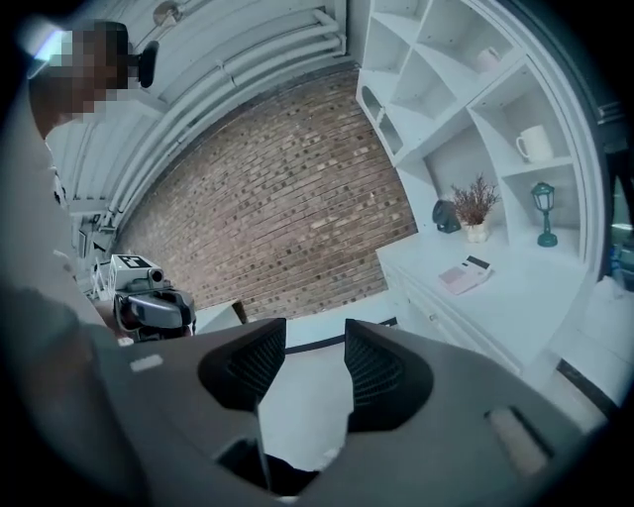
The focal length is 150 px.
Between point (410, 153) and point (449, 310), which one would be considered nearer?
point (449, 310)

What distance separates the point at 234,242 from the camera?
1.274m

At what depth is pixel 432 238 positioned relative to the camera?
77.0 centimetres

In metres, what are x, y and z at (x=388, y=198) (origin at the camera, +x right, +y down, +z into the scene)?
(0.560, -0.400, 1.088)

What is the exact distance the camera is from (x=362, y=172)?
107.7cm

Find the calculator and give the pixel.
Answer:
[467, 273]

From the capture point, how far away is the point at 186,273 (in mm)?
1406

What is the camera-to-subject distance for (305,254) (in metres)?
1.225

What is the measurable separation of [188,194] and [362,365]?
6.340ft

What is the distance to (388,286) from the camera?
3.386ft

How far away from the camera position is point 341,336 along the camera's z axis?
128.0 centimetres

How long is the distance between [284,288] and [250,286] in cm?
34.7

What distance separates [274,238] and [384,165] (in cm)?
107.3

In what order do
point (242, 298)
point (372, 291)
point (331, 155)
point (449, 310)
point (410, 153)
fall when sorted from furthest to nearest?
point (242, 298)
point (372, 291)
point (331, 155)
point (410, 153)
point (449, 310)

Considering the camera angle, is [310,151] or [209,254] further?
[209,254]

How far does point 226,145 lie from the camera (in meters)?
1.134

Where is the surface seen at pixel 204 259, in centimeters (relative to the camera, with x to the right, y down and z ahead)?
(-117.1, 11.0, 134.4)

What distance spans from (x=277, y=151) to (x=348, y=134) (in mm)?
596
